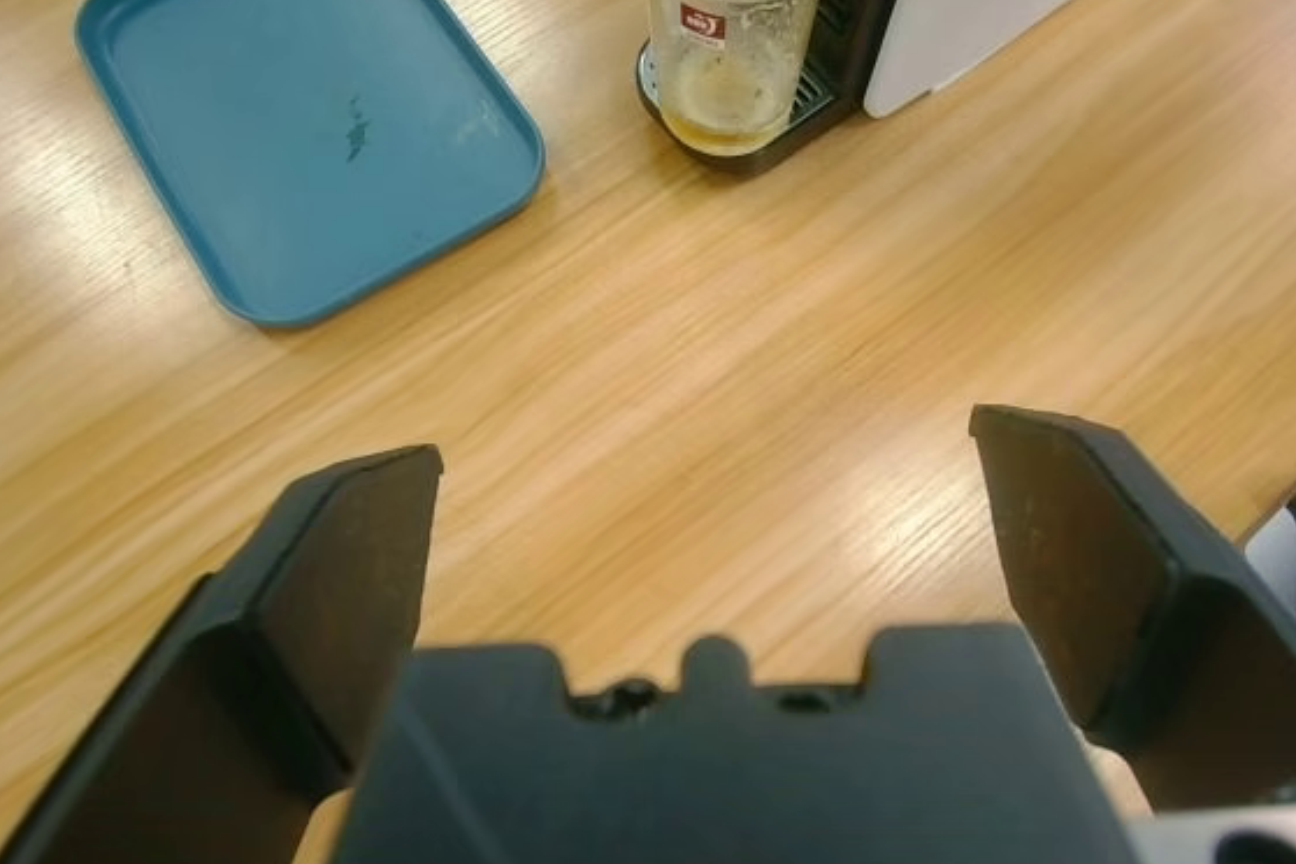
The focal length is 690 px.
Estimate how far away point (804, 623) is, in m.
0.307
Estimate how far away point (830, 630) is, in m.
0.307
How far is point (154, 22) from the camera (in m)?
0.358
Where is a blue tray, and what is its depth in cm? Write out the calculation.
Pixel: (307, 103)
Edges: (152, 184), (456, 18)
Span in the image = sqrt((456 - 152)^2 + (184 - 18)^2) = 346 px
Physical span ≈ 17.3 cm
Depth = focal length * physical span / span in the image = 690 * 17.3 / 346 = 34.5 cm
